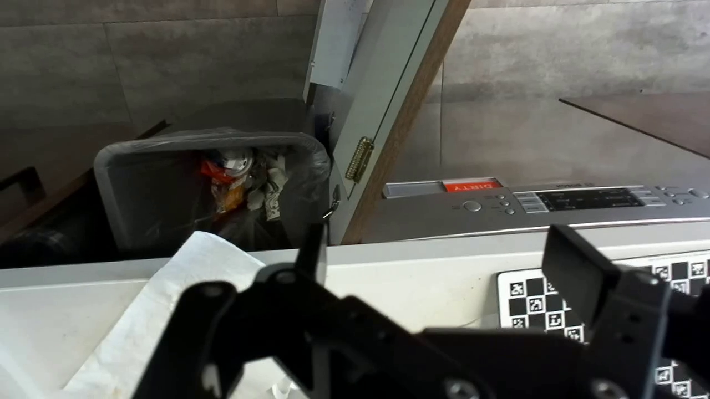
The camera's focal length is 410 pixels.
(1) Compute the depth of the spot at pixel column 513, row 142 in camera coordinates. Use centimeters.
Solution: About 95.7 centimeters.
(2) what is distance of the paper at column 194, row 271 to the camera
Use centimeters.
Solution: About 41.0 centimeters.
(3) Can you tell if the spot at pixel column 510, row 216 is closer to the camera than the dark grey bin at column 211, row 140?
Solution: Yes.
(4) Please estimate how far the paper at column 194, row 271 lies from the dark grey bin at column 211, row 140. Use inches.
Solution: About 13.0 inches.
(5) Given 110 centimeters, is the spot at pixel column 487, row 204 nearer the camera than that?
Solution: Yes.
